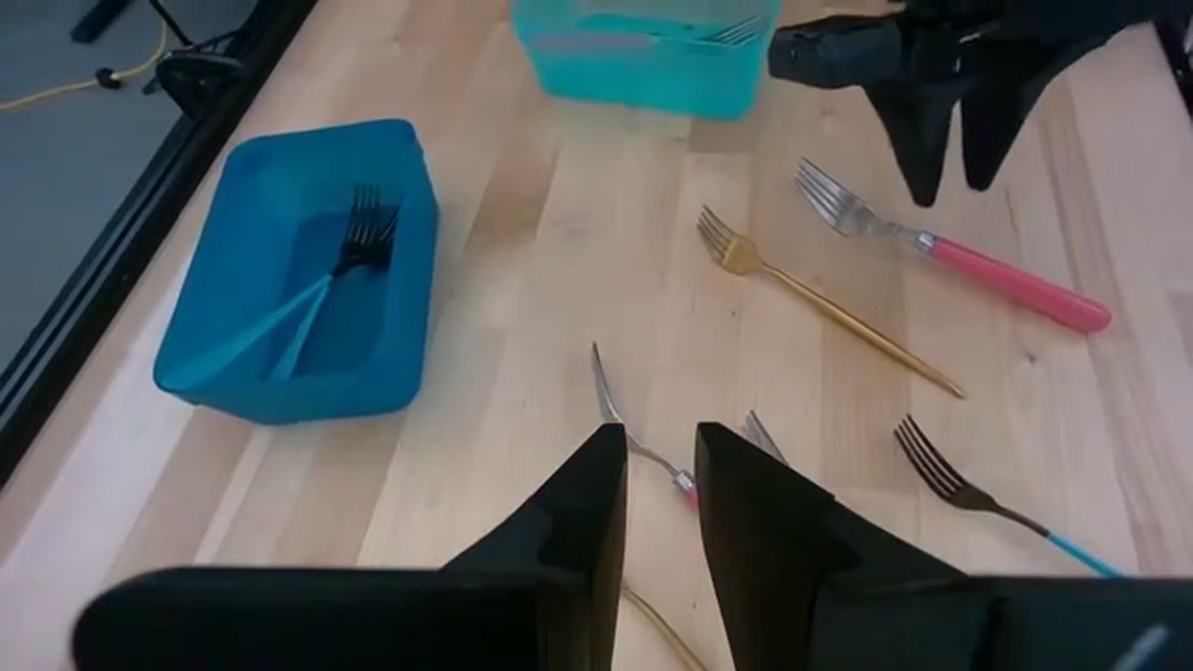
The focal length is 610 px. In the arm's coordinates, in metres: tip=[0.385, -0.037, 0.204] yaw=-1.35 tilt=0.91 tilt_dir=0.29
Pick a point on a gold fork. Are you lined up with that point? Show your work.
Gold fork: pixel (819, 306)
Going straight down, the gripper lands at: (667, 613)
Gap right in the picture ≈ 0.100 m
Gap up in the picture ≈ 0.166 m
Picture right, in the arm's axes = (cos(yaw), sin(yaw)) = (cos(-1.35), sin(-1.35)) = (0.219, -0.976)
Picture up, in the arm's axes = (-sin(yaw), cos(yaw)) = (0.976, 0.219)
Move = gap right × picture right + gap up × picture up = 0.100 × (0.219, -0.976) + 0.166 × (0.976, 0.219) = (0.184, -0.061) m
New position = tip + move = (0.385, -0.037) + (0.184, -0.061) = (0.569, -0.098) m
Distance to move = √(0.184² + (-0.061)²) = 0.194 m
Lined up (within 0.02 m)? 0.194 ≥ 0.02, so no
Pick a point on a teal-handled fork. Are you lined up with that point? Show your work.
Teal-handled fork: pixel (983, 500)
Going straight down, the gripper lands at: (667, 613)
Gap right in the picture ≈ 0.155 m
Gap up in the picture ≈ 0.046 m
Picture right, in the arm's axes = (cos(yaw), sin(yaw)) = (cos(-1.35), sin(-1.35)) = (0.219, -0.976)
Picture up, in the arm's axes = (-sin(yaw), cos(yaw)) = (0.976, 0.219)
Move = gap right × picture right + gap up × picture up = 0.155 × (0.219, -0.976) + 0.046 × (0.976, 0.219) = (0.079, -0.141) m
New position = tip + move = (0.385, -0.037) + (0.079, -0.141) = (0.464, -0.178) m
Distance to move = √(0.079² + (-0.141)²) = 0.162 m
Lined up (within 0.02 m)? 0.162 ≥ 0.02, so no
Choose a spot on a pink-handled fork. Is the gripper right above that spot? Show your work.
Pink-handled fork: pixel (970, 252)
Going straight down, the gripper lands at: (667, 613)
Gap right in the picture ≈ 0.189 m
Gap up in the picture ≈ 0.188 m
Picture right, in the arm's axes = (cos(yaw), sin(yaw)) = (cos(-1.35), sin(-1.35)) = (0.219, -0.976)
Picture up, in the arm's axes = (-sin(yaw), cos(yaw)) = (0.976, 0.219)
Move = gap right × picture right + gap up × picture up = 0.189 × (0.219, -0.976) + 0.188 × (0.976, 0.219) = (0.225, -0.143) m
New position = tip + move = (0.385, -0.037) + (0.225, -0.143) = (0.610, -0.180) m
Distance to move = √(0.225² + (-0.143)²) = 0.267 m
Lined up (within 0.02 m)? 0.267 ≥ 0.02, so no
